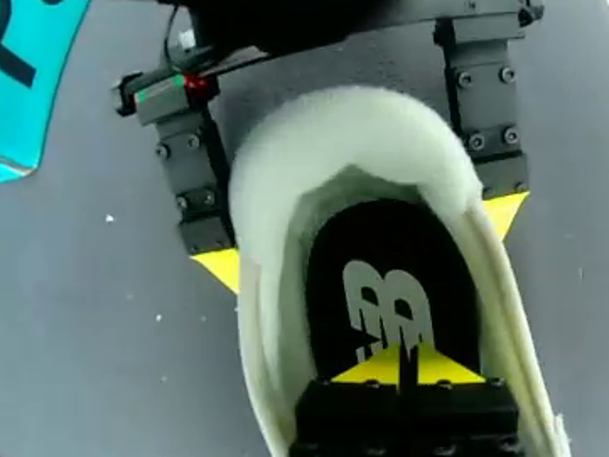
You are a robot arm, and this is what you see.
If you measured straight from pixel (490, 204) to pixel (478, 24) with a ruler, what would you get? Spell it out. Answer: fifty-eight millimetres
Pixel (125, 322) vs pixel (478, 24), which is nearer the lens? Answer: pixel (478, 24)
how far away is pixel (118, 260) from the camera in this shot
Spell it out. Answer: one hundred eighty-one millimetres
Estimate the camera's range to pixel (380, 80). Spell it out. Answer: one hundred seventy millimetres
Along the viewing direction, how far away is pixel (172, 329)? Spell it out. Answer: one hundred seventy-four millimetres
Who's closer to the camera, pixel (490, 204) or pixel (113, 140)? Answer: pixel (490, 204)
